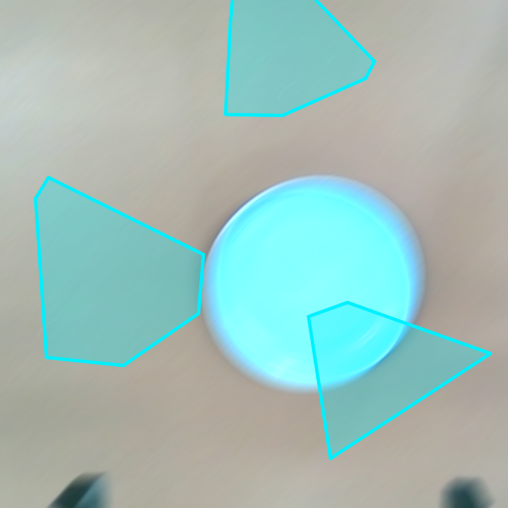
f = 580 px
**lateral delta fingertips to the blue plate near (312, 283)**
0.3 inches right

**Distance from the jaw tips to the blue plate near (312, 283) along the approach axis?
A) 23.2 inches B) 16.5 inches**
B

